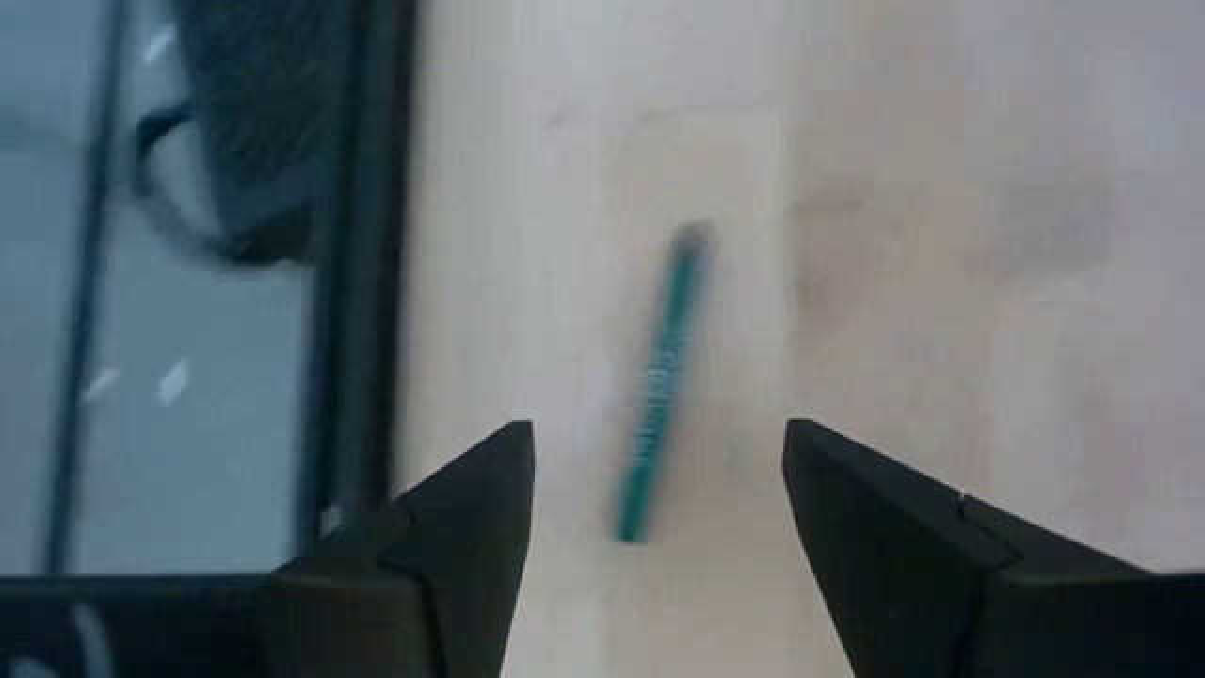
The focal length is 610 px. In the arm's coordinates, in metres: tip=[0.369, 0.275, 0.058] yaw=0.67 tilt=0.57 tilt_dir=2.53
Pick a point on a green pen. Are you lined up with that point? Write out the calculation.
Green pen: pixel (658, 377)
Spot straight below the gripper: (685, 455)
Gap right in the image: about -0.008 m
Gap up in the image: about 0.023 m
Image right, in the arm's axes = (cos(yaw), sin(yaw)) = (cos(0.67), sin(0.67)) = (0.784, 0.621)
Image up, in the arm's axes = (-sin(yaw), cos(yaw)) = (-0.621, 0.784)
Move = gap right * image right + gap up * image up = -0.008 * (0.784, 0.621) + 0.023 * (-0.621, 0.784) = (-0.021, 0.013) m
Goal = tip + move = (0.369, 0.275) + (-0.021, 0.013) = (0.348, 0.288) m
Distance to move = sqrt((-0.021)^2 + 0.013^2) = 0.025 m
Lined up (within 0.02 m)? 0.025 >= 0.02, so no
